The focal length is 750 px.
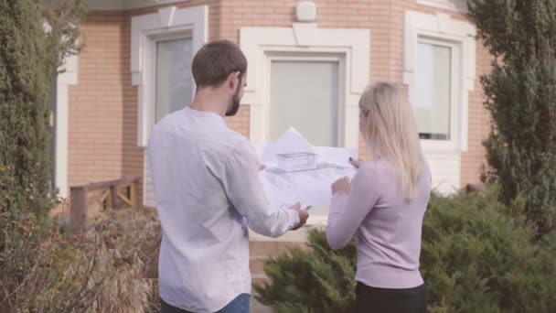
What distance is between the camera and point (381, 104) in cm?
285

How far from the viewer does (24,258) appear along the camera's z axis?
190 inches

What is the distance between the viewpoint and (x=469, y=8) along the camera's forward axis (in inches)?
272

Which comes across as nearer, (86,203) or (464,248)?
(464,248)

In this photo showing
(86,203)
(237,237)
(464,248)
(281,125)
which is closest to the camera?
(237,237)

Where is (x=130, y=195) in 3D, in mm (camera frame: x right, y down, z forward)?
(-2179, 574, 11039)

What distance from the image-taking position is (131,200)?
1096 cm

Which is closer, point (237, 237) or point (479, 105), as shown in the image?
point (237, 237)

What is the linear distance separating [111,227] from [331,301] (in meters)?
1.82

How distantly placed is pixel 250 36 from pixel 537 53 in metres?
4.26

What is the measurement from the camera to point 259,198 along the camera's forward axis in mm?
2559

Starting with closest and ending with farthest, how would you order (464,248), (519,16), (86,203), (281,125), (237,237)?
(237,237), (464,248), (519,16), (86,203), (281,125)

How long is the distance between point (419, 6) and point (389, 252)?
8143mm

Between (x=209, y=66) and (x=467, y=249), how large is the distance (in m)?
2.98

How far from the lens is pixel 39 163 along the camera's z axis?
6.78m

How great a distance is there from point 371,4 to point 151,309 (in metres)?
5.32

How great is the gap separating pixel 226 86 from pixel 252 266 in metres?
6.10

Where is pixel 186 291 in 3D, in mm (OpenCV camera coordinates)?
(-317, 466, 2582)

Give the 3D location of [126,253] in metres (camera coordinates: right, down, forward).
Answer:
(-1.11, 0.71, 5.46)

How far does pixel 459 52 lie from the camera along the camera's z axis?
440 inches

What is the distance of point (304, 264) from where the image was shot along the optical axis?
547 centimetres

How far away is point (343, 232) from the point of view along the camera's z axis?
2.88 meters

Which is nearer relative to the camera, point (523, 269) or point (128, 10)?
point (523, 269)
